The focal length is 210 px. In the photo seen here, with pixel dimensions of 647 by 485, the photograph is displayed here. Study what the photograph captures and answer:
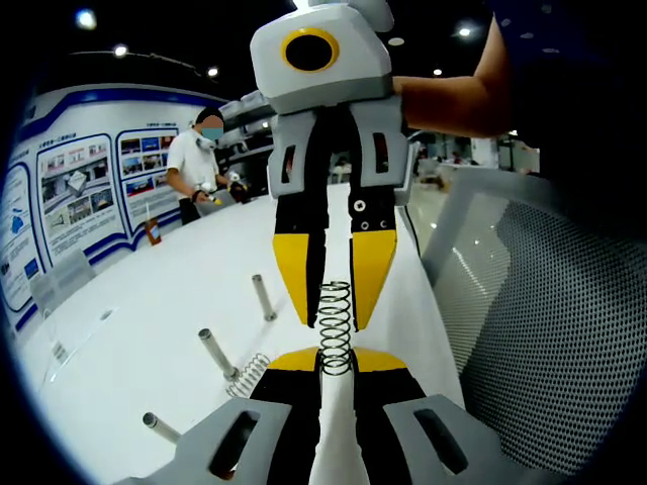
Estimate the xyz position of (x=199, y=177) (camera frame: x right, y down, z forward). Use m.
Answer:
(-0.896, -0.485, 1.217)

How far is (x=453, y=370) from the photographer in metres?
0.14

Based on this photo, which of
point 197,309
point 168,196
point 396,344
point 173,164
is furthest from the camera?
point 168,196

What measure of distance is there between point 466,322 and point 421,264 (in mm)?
135

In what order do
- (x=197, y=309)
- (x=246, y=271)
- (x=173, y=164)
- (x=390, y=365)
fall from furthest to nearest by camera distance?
1. (x=173, y=164)
2. (x=246, y=271)
3. (x=197, y=309)
4. (x=390, y=365)

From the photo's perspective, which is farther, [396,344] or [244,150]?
[244,150]

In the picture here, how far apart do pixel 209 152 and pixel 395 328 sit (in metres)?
1.64

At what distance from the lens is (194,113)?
2108 millimetres

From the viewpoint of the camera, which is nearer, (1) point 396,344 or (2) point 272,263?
(1) point 396,344

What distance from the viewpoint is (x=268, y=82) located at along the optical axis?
0.09 m

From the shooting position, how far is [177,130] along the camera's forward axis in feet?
6.22

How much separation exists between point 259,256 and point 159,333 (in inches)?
10.38

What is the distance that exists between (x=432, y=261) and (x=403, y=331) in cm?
15.0

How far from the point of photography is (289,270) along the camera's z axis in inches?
4.11

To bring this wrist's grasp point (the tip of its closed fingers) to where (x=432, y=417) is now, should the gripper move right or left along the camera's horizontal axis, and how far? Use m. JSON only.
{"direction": "right", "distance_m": 0.028}

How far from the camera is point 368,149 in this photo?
0.10 metres

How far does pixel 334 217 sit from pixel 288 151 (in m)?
0.53

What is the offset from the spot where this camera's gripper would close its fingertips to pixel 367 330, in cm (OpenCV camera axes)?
(3.5, 2.8, 9.4)

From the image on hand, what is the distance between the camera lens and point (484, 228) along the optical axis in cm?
22.5

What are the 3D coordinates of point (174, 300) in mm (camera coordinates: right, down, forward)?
(-276, 93, 299)

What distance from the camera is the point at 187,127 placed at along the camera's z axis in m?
2.06

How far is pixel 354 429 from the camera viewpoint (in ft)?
0.36

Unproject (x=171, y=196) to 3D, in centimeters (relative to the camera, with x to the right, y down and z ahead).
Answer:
(-189.7, -61.5, 199.1)

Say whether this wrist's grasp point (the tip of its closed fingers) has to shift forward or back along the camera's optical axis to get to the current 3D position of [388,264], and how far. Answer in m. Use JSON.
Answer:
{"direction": "back", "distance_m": 0.023}

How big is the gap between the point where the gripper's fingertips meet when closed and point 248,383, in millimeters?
109

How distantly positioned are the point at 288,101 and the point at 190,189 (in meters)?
1.31
